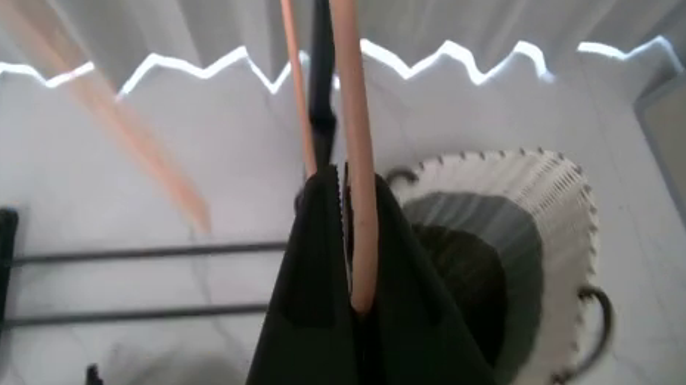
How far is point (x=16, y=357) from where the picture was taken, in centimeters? 98.2 cm
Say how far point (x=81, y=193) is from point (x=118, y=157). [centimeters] 13.0 cm
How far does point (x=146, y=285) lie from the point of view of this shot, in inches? 42.1 in
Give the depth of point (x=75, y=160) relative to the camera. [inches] 45.4 in
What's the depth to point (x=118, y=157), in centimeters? 117.1 cm
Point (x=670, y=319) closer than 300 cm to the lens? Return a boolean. true
